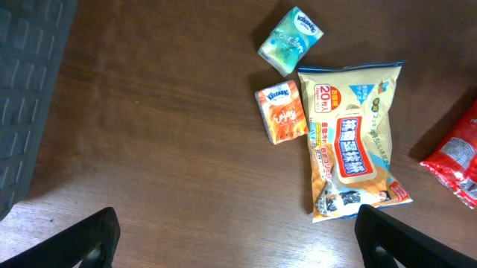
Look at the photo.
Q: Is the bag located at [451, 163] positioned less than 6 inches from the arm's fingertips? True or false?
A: false
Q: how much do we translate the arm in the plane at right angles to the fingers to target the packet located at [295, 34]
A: About 2.8 inches to the right and 2.0 inches up.
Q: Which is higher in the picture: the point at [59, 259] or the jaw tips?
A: In the picture, the jaw tips appear higher than the point at [59, 259].
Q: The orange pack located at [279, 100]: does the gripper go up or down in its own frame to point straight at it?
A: In the gripper's own frame, the vertical direction toward the orange pack located at [279, 100] is down.
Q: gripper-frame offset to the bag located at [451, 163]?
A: Measured from the fingertips in the gripper frame, the bag located at [451, 163] lies 12.2 inches to the right, 4.7 inches down and 8.9 inches forward.
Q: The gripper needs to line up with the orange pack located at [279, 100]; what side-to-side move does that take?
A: 2.0 inches to the right.
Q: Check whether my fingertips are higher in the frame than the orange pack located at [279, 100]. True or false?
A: False.
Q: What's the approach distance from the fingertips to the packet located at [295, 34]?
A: 10.3 inches from the fingertips.
